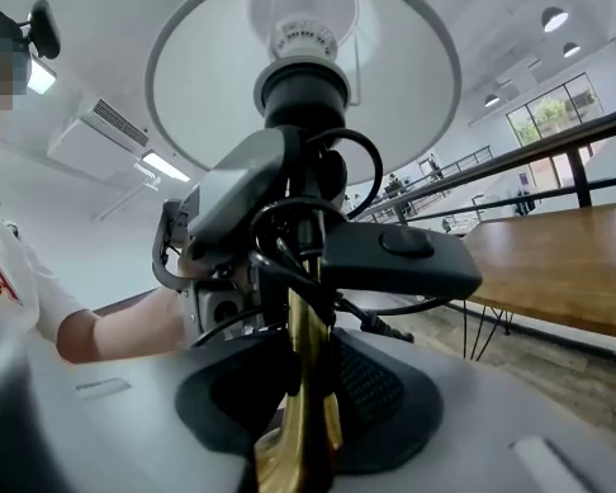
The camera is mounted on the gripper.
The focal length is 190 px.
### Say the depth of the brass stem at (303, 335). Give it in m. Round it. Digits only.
0.10

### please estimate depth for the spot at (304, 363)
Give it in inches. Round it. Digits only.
4

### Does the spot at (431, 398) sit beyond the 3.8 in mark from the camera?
No.

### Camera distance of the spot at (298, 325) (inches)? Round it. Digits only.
4

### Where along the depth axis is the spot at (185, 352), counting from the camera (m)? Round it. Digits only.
0.07

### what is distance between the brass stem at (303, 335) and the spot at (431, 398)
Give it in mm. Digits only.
70

